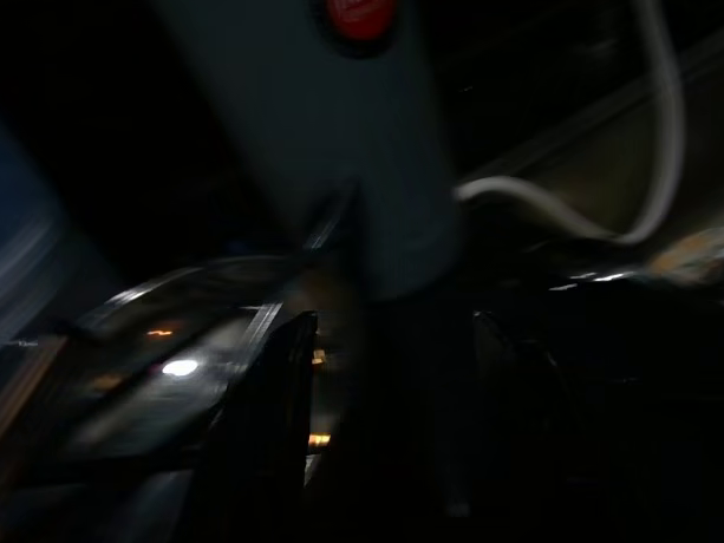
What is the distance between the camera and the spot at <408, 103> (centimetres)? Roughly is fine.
22 cm
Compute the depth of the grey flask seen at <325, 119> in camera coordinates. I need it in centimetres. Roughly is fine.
21 cm
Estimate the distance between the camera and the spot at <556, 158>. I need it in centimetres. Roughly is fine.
43 cm
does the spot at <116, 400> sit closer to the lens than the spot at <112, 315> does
Yes
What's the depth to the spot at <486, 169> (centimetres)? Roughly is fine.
40 cm
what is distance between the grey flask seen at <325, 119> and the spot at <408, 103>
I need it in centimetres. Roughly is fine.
4 cm
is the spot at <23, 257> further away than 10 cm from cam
Yes
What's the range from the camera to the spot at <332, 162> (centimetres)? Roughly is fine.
22 cm
